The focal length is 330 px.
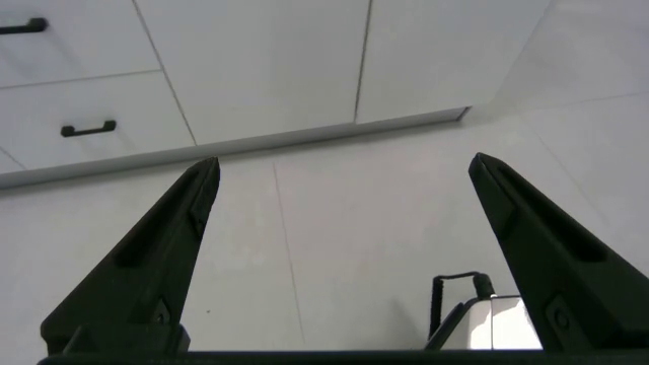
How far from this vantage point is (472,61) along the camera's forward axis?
744 mm

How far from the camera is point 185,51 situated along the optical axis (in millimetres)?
582

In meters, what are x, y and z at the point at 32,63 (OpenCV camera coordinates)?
(-0.480, -0.211, 0.545)

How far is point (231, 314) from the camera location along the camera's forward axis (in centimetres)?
65.8

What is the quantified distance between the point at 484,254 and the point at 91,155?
89.7 cm

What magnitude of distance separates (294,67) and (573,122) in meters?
0.90

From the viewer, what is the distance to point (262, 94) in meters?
0.70

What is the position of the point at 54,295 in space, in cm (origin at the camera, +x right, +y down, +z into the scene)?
(-54.4, 21.0, 66.9)

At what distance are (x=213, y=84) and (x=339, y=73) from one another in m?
0.26

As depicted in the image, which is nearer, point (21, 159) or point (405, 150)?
point (21, 159)

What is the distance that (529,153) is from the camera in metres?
0.93

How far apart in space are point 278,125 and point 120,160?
40.0 centimetres

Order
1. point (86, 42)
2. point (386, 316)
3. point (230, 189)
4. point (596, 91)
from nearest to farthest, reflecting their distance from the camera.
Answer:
point (86, 42) < point (386, 316) < point (230, 189) < point (596, 91)

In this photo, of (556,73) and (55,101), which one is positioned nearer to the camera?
(55,101)

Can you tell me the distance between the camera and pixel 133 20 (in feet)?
1.71

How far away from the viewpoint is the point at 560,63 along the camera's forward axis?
1209mm

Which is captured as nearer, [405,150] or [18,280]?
[18,280]

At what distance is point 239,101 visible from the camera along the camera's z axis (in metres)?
0.70

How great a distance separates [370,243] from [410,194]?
17.7 centimetres

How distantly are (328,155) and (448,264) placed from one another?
1.326ft

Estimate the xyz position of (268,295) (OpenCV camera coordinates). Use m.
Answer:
(-0.114, 0.214, 0.684)

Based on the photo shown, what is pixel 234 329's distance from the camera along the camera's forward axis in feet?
2.11

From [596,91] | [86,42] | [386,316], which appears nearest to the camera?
[86,42]
